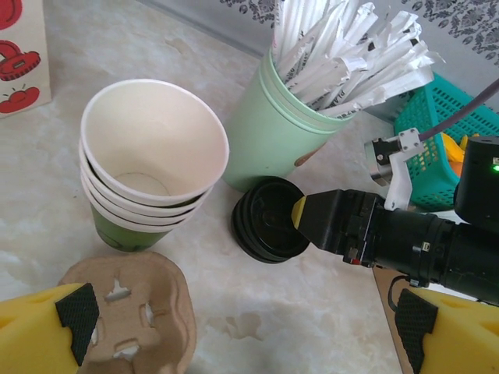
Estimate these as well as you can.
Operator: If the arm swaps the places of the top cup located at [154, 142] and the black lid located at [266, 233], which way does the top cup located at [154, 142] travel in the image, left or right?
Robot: right
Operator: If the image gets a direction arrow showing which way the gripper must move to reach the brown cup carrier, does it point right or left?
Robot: left
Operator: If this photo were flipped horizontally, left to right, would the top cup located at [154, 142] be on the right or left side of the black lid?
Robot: right
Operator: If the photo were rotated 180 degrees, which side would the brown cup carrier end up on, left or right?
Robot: right
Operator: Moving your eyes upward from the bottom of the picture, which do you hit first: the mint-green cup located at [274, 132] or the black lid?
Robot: the black lid
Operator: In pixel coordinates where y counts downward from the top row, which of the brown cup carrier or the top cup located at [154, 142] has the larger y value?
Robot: the brown cup carrier
